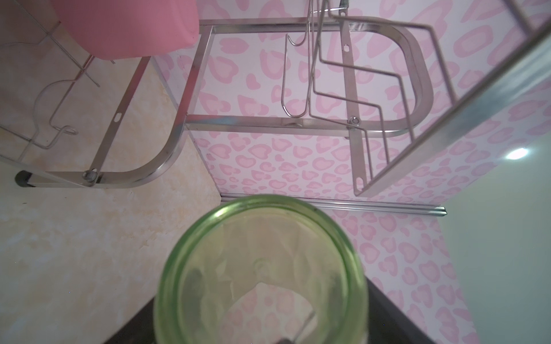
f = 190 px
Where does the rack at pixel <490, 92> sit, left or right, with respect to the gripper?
right

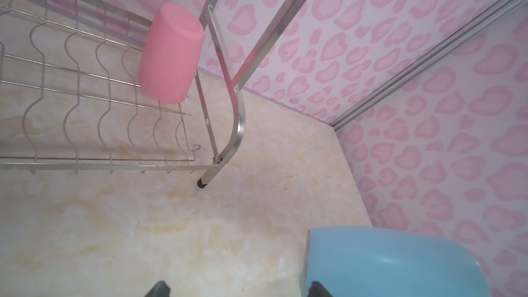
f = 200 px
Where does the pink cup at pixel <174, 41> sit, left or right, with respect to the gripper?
left

